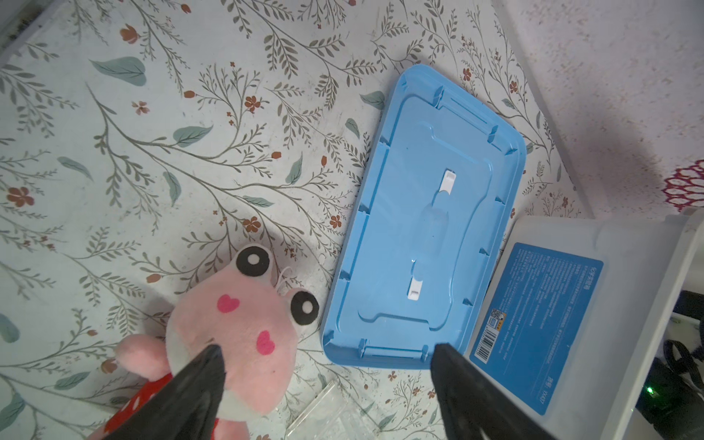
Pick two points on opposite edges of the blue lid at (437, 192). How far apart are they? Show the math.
Physical size ≈ 34.2 cm
Endpoints: (383, 367), (468, 93)
Apparent size = sqrt((468 - 383)^2 + (367 - 93)^2) = 287 px
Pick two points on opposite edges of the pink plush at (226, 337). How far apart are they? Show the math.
Physical size ≈ 10.8 cm
Endpoints: (182, 296), (285, 391)
Apparent size = sqrt((285 - 182)^2 + (391 - 296)^2) = 140 px
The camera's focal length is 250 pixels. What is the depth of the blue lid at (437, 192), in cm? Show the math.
Depth = focal length * physical size / apparent size = 250 * 34.2 / 287 = 29.8 cm
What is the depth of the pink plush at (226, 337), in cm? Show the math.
Depth = focal length * physical size / apparent size = 250 * 10.8 / 140 = 19.3 cm
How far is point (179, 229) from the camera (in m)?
0.22
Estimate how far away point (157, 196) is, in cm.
21.1
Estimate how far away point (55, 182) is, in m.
0.18
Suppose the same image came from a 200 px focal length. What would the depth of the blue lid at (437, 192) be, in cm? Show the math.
Depth = focal length * physical size / apparent size = 200 * 34.2 / 287 = 23.8 cm
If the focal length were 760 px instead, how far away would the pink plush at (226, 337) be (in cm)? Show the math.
Depth = focal length * physical size / apparent size = 760 * 10.8 / 140 = 58.6 cm
